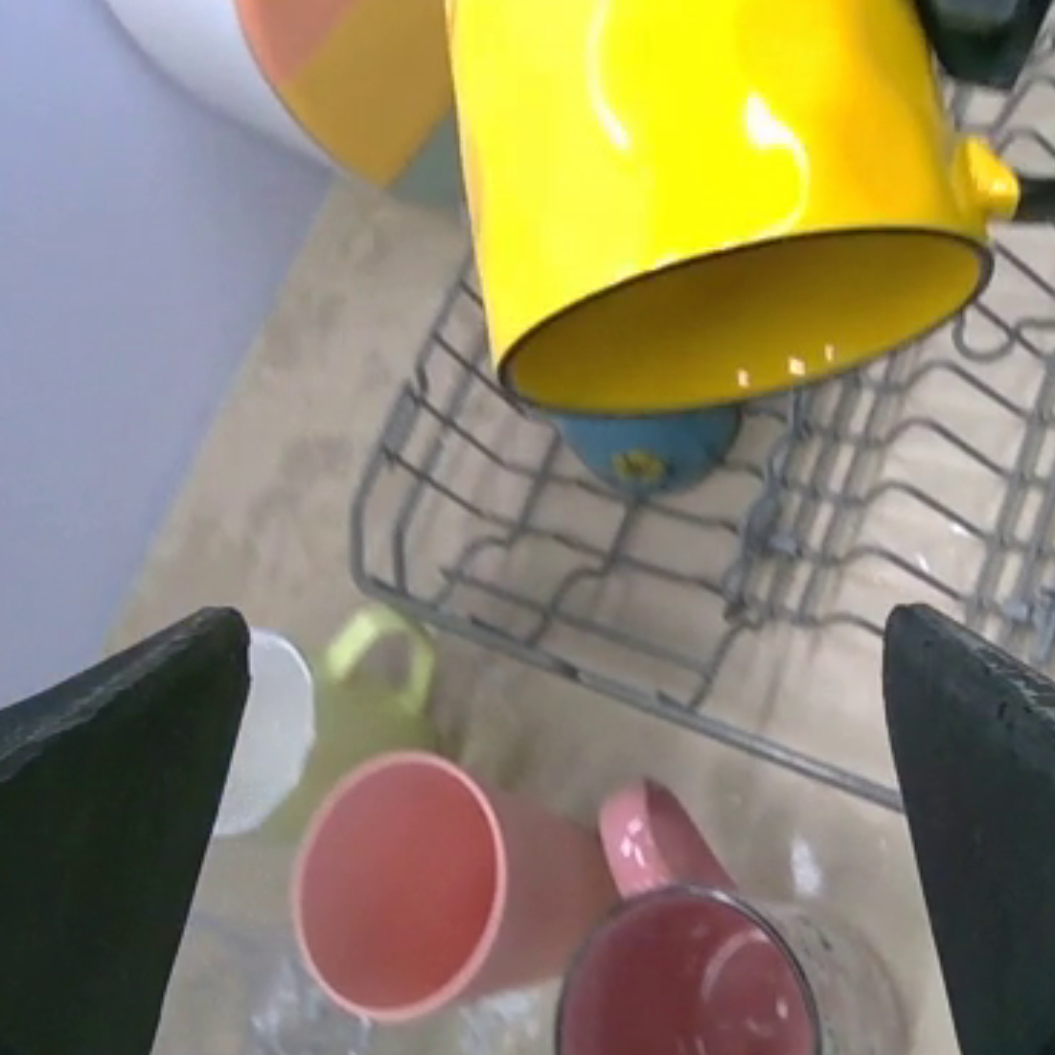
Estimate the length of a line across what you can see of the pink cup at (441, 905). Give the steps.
Actual size ~ 8.1 cm
Endpoints: (385, 1023), (498, 790)
Size in pixels = sqrt((498 - 385)**2 + (1023 - 790)**2) = 259 px
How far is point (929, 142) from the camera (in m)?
0.175
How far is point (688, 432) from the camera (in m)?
0.515
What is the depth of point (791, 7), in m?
0.168
